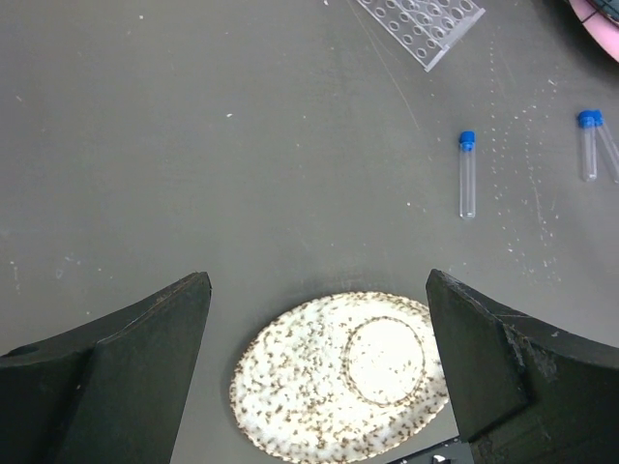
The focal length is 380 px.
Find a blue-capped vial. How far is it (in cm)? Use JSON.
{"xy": [467, 137], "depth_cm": 35.9}
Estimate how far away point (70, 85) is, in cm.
27.3
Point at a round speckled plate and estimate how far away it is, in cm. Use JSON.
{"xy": [340, 379], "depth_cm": 27.4}
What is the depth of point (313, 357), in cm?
27.2
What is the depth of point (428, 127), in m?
0.361
